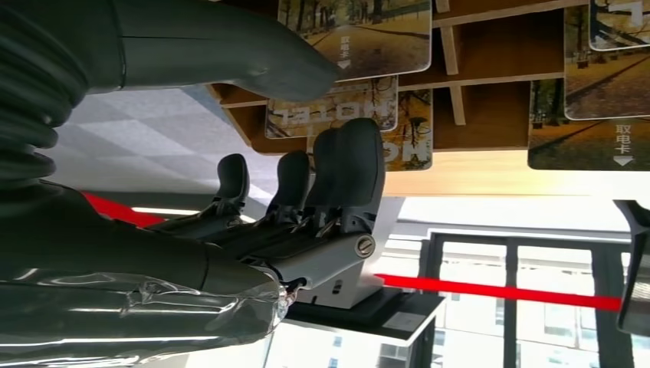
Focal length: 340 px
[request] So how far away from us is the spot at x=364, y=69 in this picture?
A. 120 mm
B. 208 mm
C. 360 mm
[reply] A.
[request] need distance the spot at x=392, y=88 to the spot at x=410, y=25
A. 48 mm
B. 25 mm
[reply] B.
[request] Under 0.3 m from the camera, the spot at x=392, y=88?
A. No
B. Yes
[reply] B.
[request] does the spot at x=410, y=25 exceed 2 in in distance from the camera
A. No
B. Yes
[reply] B.
